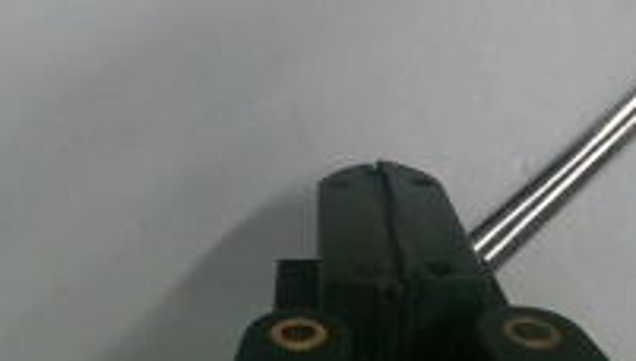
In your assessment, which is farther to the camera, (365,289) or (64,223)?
(64,223)

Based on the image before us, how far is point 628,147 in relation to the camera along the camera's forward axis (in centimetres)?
12.1

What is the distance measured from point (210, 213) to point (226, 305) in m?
0.015

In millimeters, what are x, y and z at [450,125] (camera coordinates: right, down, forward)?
(23, -10, 121)

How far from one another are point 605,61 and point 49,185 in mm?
101

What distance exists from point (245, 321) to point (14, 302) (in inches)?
1.46

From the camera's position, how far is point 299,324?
7.2 centimetres

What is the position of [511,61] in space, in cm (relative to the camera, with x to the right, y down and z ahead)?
(3.5, -2.2, 12.5)

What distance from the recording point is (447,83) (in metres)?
0.123

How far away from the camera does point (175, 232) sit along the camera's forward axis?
113 millimetres

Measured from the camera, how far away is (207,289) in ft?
0.365

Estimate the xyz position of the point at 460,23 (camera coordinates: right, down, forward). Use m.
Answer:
(0.026, -0.029, 0.126)

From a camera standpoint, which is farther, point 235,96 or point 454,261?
point 235,96

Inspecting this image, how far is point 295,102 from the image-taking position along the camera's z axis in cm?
12.1

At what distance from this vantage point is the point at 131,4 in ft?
0.408

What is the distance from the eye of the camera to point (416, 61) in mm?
124

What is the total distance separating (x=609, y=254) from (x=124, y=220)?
81 millimetres

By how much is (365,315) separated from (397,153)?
48mm

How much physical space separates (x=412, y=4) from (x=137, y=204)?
6.1cm

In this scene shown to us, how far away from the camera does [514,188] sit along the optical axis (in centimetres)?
11.8

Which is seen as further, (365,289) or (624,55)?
(624,55)
